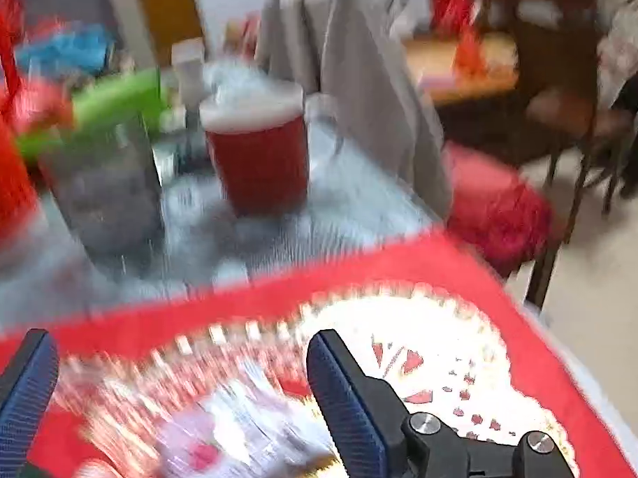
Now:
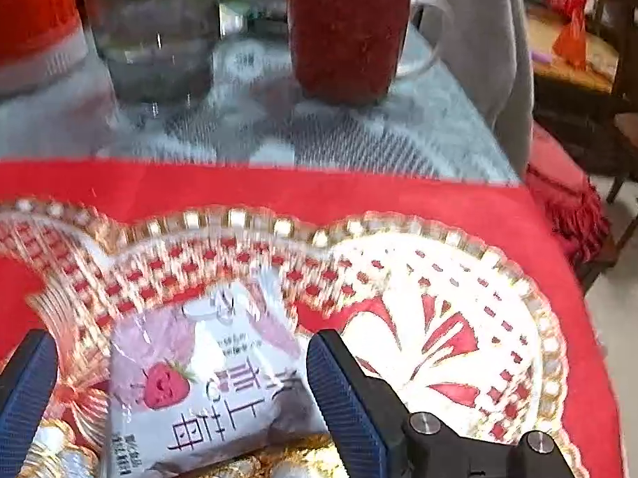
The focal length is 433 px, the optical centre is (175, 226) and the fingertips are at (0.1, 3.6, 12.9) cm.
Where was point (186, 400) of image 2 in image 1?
[220, 460]
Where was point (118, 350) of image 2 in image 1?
[161, 442]
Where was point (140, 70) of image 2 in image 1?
[103, 231]
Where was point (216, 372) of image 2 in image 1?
[236, 438]
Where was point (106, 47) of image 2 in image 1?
[71, 217]
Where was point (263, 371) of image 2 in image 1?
[269, 429]
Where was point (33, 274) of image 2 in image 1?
[74, 413]
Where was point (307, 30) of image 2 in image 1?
[230, 169]
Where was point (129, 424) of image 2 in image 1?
out of view
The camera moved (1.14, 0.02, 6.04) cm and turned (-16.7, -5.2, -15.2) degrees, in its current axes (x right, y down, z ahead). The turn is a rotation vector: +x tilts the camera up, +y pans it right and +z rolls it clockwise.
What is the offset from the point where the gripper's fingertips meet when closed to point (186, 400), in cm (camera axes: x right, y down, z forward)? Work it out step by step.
Match in image 1: (220, 460)
Lens distortion: too large to triangulate
Estimated depth ~ 11.9 cm
Right of the camera ~ 0.3 cm
Down from the camera ~ 5.1 cm
Offset = (right, down, depth) - fingertips = (0.3, 5.1, 11.9) - (0.1, 3.6, 12.9) = (0.2, 1.5, -1.0) cm
If I closed now, would that point be between the fingertips? maybe
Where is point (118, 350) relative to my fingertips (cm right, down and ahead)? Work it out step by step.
Match in image 1: (161, 442)
Lens distortion: too large to triangulate
Estimated depth ~ 13.1 cm
Right of the camera ~ -1.8 cm
Down from the camera ~ 3.9 cm
Offset = (right, down, depth) - fingertips = (-1.8, 3.9, 13.1) - (0.1, 3.6, 12.9) = (-1.9, 0.3, 0.2) cm
If I closed now, would that point be between the fingertips? yes
